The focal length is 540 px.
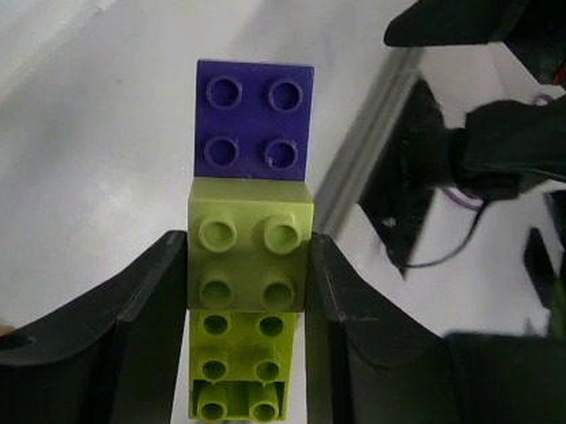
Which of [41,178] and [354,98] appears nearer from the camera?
[41,178]

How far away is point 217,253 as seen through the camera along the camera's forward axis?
135 mm

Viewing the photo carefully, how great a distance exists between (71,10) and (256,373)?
0.244 metres

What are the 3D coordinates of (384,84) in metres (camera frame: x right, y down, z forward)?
(0.108, -0.136, 0.570)

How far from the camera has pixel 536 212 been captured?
94.6cm

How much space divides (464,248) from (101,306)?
0.667 meters

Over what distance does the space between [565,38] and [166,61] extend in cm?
23.6

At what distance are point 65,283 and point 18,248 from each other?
0.035 meters

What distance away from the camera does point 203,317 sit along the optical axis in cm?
14.8

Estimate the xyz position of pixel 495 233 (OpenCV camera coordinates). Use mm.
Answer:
(311, 30, 795)

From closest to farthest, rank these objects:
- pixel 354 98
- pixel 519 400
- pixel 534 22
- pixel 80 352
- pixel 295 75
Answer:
1. pixel 519 400
2. pixel 80 352
3. pixel 295 75
4. pixel 534 22
5. pixel 354 98

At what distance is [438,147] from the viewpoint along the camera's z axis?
54.3cm

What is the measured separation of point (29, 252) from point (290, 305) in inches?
7.88

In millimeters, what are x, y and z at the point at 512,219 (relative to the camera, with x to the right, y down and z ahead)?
(358, 11, 851)

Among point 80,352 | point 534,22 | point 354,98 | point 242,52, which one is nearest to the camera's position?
point 80,352

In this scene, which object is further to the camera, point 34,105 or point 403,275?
point 403,275

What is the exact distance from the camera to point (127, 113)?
33.1 centimetres

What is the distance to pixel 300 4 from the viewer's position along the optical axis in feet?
1.514

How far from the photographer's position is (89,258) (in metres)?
0.312

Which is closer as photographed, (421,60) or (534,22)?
(534,22)

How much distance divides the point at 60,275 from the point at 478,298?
0.599 metres

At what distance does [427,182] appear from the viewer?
56.3 cm

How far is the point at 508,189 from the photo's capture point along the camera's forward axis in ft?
1.600
